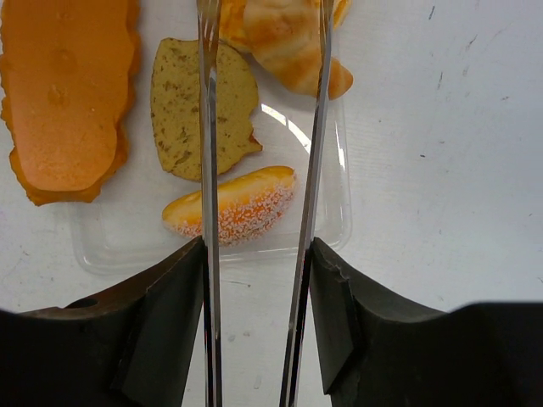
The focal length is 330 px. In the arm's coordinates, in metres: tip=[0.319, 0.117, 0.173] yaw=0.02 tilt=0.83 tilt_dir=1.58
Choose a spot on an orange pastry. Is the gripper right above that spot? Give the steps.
Orange pastry: at (70, 59)
Going straight down, the gripper lands at: (262, 222)
Error right in the picture ≈ -0.143 m
Error up in the picture ≈ 0.119 m
Picture right, in the arm's axes = (cos(yaw), sin(yaw)) = (cos(0.02), sin(0.02)) = (1.000, 0.020)
Picture up, in the arm's axes = (-sin(yaw), cos(yaw)) = (-0.020, 1.000)
Move = error right × picture right + error up × picture up = -0.143 × (1.000, 0.020) + 0.119 × (-0.020, 1.000) = (-0.145, 0.116) m
Target = tip + move = (0.319, 0.117) + (-0.145, 0.116) = (0.174, 0.233) m
Length of the move = √((-0.145)² + 0.116²) = 0.186 m
Lined up (within 0.02 m)? 0.186 ≥ 0.02, so no
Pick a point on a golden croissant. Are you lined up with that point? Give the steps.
Golden croissant: at (282, 27)
Going straight down, the gripper lands at: (262, 222)
Error right in the picture ≈ 0.013 m
Error up in the picture ≈ 0.130 m
Picture right, in the arm's axes = (cos(yaw), sin(yaw)) = (cos(0.02), sin(0.02)) = (1.000, 0.020)
Picture up, in the arm's axes = (-sin(yaw), cos(yaw)) = (-0.020, 1.000)
Move = error right × picture right + error up × picture up = 0.013 × (1.000, 0.020) + 0.130 × (-0.020, 1.000) = (0.010, 0.130) m
Target = tip + move = (0.319, 0.117) + (0.010, 0.130) = (0.329, 0.247) m
Length of the move = √(0.010² + 0.130²) = 0.130 m
Lined up (within 0.02 m)? 0.130 ≥ 0.02, so no
